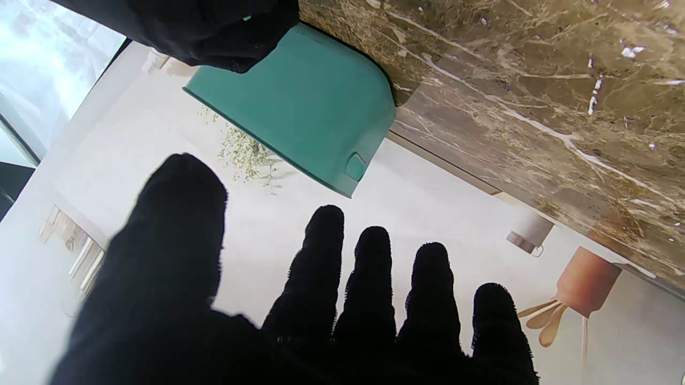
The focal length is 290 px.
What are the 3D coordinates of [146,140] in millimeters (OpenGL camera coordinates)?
(-585, 165, -850)

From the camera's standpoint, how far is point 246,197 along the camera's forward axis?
2.385 feet

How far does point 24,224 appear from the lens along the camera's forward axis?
917 millimetres

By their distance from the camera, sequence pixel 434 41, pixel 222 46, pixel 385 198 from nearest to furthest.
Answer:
1. pixel 222 46
2. pixel 434 41
3. pixel 385 198

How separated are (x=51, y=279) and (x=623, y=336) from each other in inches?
53.46

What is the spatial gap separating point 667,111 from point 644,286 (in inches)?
18.62

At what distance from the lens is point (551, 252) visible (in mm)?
521

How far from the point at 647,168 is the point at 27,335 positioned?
1.376 meters

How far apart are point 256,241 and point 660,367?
2.501 feet

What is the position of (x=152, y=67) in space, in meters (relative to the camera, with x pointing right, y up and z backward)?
(-0.609, 0.408, -0.908)

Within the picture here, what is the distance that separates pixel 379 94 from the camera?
0.341m

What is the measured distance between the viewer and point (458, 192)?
0.590 metres

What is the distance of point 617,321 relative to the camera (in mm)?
469

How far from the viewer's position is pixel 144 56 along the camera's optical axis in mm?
932

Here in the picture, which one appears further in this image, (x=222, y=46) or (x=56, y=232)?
(x=56, y=232)

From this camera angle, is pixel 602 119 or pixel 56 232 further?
pixel 56 232

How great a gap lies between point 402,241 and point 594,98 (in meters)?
0.443

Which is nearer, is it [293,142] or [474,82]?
[474,82]

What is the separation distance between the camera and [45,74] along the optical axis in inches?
60.15

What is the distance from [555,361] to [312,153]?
1.724 feet

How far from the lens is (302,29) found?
0.344 metres

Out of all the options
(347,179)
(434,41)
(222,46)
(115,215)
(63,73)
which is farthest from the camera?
(63,73)

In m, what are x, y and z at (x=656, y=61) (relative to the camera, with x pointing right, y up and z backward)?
(0.155, 0.068, -0.143)
